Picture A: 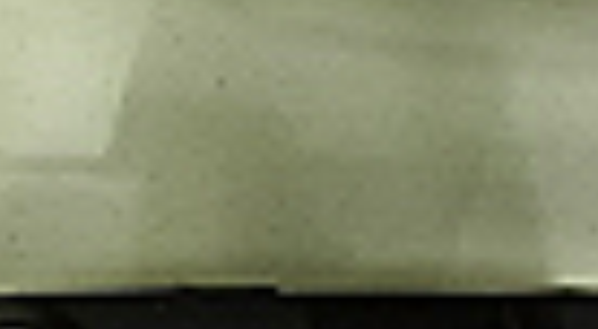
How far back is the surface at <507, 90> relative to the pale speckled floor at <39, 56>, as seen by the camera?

Roughly 19.7 cm.

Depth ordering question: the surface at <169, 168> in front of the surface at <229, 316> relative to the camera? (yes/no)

No.

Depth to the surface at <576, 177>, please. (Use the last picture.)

Roughly 101.8 cm.

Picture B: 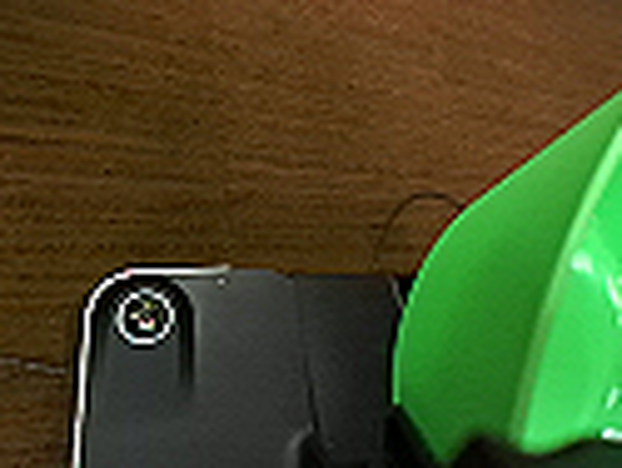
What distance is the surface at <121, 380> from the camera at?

Roughly 43.8 cm.

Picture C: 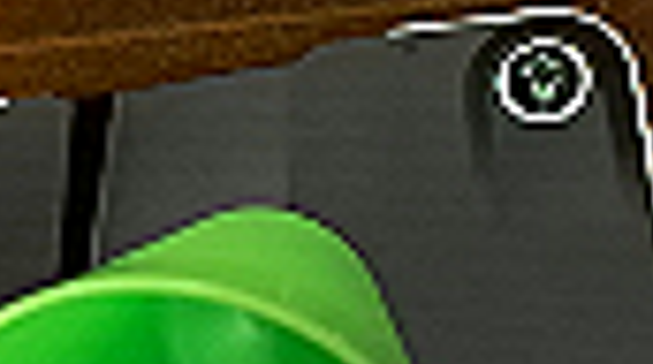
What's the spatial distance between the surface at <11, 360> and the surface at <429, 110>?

Roughly 36.8 cm.

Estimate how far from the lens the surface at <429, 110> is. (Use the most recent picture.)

Roughly 47.1 cm.

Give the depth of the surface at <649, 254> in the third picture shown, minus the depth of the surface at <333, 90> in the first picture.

-52.0 cm.

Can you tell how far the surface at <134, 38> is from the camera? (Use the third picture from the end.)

Roughly 87.4 cm.

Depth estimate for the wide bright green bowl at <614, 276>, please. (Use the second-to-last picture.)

Roughly 17.0 cm.

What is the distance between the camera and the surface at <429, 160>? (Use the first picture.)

Roughly 94.8 cm.

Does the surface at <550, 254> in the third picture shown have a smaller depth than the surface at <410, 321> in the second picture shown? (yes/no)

No.

